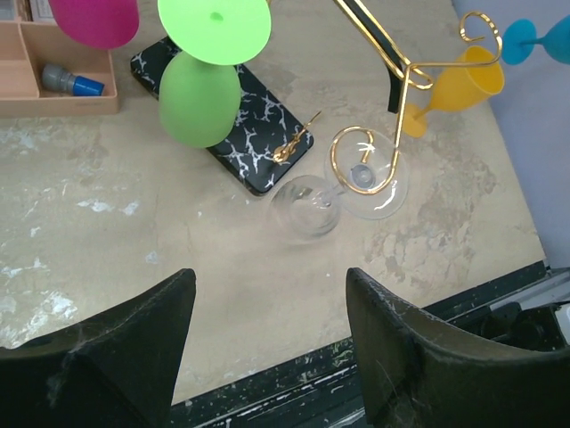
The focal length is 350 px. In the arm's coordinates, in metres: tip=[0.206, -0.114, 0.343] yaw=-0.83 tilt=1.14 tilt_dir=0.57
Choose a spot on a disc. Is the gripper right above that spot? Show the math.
Disc: pixel (218, 31)
Going straight down, the gripper lands at: (187, 302)
Error right in the image ≈ -0.023 m (measured in the arm's xy plane; from this camera angle, the point appears right of the landing spot)
Error up in the image ≈ 0.166 m
Image right, in the arm's axes = (cos(yaw), sin(yaw)) = (cos(-0.83), sin(-0.83)) = (0.675, -0.738)
Image up, in the arm's axes = (-sin(yaw), cos(yaw)) = (0.738, 0.675)
Move = error right * image right + error up * image up = -0.023 * (0.675, -0.738) + 0.166 * (0.738, 0.675) = (0.107, 0.129) m
Goal = tip + move = (0.206, -0.114) + (0.107, 0.129) = (0.313, 0.015) m
Length of the move = sqrt(0.107^2 + 0.129^2) = 0.168 m
Lined up (within 0.02 m)? 0.168 >= 0.02, so no
